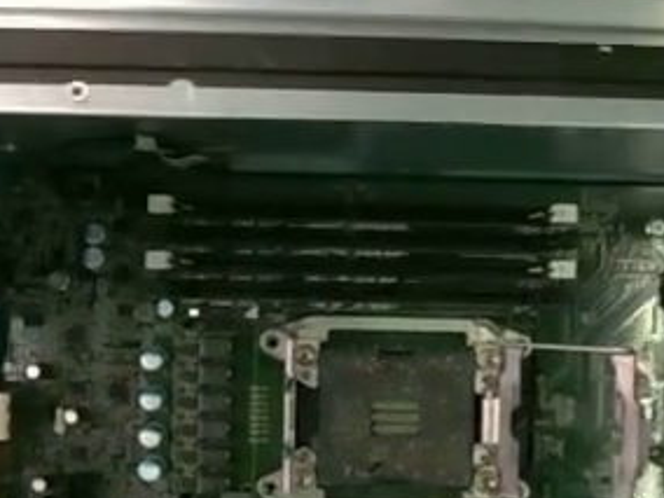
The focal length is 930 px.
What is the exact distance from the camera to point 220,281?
0.354 metres

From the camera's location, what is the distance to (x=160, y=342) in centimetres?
35.3

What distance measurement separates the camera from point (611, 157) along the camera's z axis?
289mm

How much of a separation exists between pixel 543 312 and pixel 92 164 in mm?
177

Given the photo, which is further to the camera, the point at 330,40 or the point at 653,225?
the point at 653,225

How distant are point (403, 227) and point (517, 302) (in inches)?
2.06

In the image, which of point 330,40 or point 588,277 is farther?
point 588,277

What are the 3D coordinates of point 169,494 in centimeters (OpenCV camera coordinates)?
(-6.2, 9.4, 35.0)

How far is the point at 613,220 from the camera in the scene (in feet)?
1.166

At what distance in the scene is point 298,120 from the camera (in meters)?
0.208

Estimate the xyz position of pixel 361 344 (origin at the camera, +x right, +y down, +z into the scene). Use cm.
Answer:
(1.1, 3.7, 35.1)

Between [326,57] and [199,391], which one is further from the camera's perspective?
[199,391]

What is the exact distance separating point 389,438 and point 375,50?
0.182 m

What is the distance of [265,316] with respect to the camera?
354mm

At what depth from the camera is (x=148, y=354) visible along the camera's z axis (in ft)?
1.139

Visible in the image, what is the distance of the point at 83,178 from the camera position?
35.8 cm

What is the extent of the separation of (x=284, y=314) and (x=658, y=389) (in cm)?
14.7

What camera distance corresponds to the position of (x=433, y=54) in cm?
20.7

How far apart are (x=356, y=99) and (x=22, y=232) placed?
0.196 metres

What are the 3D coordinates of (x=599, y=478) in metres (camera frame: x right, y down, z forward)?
(0.103, 0.089, 0.349)

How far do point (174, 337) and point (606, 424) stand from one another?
169mm
